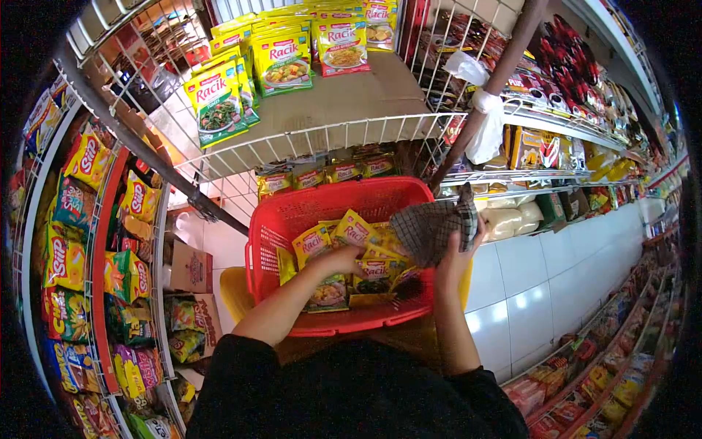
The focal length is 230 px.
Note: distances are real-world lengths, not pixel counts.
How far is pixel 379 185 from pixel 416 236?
0.487ft

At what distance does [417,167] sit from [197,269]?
1057mm

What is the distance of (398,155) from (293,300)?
1.560 feet

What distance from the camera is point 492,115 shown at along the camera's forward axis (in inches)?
9.51

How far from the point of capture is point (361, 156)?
0.660 metres

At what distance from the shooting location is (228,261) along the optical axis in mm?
1096

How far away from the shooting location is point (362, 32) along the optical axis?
34.5 centimetres

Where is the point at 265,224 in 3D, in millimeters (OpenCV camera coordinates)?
(-200, -7, 488)

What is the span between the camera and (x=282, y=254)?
0.543 metres

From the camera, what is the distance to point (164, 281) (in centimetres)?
63.0

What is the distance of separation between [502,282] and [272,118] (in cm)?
127.6

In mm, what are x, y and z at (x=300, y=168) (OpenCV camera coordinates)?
(-159, -180, 659)

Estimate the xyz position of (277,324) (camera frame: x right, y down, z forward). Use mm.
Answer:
(-136, 176, 365)

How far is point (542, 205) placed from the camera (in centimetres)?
80.8

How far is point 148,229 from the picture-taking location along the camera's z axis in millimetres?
594

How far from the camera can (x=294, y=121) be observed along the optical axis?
34.7 centimetres
